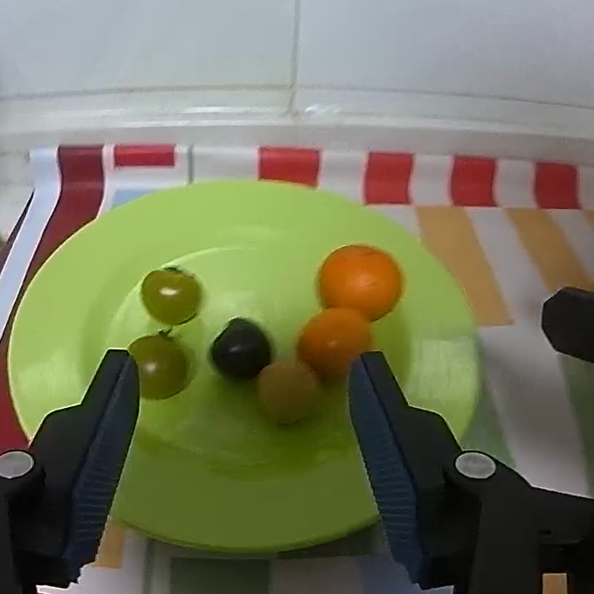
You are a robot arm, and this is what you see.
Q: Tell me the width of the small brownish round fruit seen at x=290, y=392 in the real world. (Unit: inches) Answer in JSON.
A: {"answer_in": 1}
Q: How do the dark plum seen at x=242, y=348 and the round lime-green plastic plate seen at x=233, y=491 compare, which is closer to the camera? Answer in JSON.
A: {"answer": "round lime-green plastic plate"}
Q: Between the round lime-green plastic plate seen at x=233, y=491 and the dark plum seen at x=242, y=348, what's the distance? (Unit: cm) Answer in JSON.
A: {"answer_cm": 6}
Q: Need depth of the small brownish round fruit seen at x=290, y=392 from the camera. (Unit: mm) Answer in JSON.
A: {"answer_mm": 207}
